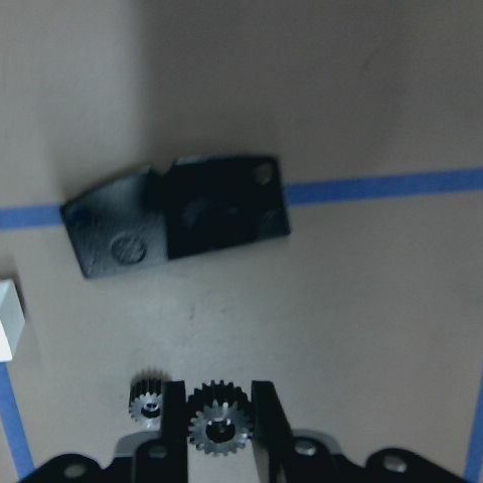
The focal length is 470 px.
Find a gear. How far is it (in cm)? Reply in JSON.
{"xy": [220, 428], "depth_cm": 13.3}
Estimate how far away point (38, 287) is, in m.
0.21
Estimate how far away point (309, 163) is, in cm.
19.2
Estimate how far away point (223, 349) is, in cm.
22.4
